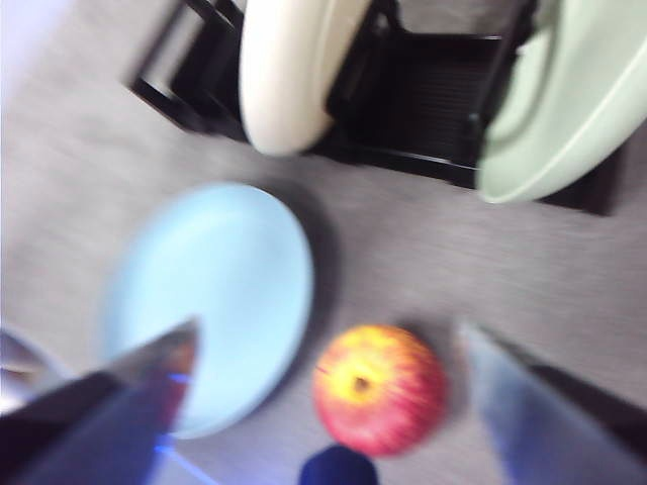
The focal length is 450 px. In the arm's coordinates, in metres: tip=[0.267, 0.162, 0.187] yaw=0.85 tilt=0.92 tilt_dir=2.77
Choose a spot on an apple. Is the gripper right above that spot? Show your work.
Apple: pixel (379, 390)
Spot straight below the gripper: (428, 392)
Gap right in the picture ≈ -0.024 m
Gap up in the picture ≈ 0.002 m
Picture right, in the arm's axes = (cos(yaw), sin(yaw)) = (cos(0.85), sin(0.85)) = (0.660, 0.751)
Picture up, in the arm's axes = (-sin(yaw), cos(yaw)) = (-0.751, 0.660)
Move = gap right × picture right + gap up × picture up = -0.024 × (0.660, 0.751) + 0.002 × (-0.751, 0.660) = (-0.017, -0.017) m
Target = tip + move = (0.267, 0.162) + (-0.017, -0.017) = (0.250, 0.145) m
Distance to move = √((-0.017)² + (-0.017)²) = 0.024 m
Lined up (within 0.02 m)? 0.024 ≥ 0.02, so no
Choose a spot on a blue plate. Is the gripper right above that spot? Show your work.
Blue plate: pixel (206, 303)
Spot straight below the gripper: (428, 392)
Gap right in the picture ≈ -0.188 m
Gap up in the picture ≈ 0.088 m
Picture right, in the arm's axes = (cos(yaw), sin(yaw)) = (cos(0.85), sin(0.85)) = (0.660, 0.751)
Picture up, in the arm's axes = (-sin(yaw), cos(yaw)) = (-0.751, 0.660)
Move = gap right × picture right + gap up × picture up = -0.188 × (0.660, 0.751) + 0.088 × (-0.751, 0.660) = (-0.190, -0.083) m
Target = tip + move = (0.267, 0.162) + (-0.190, -0.083) = (0.077, 0.079) m
Distance to move = √((-0.190)² + (-0.083)²) = 0.207 m
Lined up (within 0.02 m)? 0.207 ≥ 0.02, so no
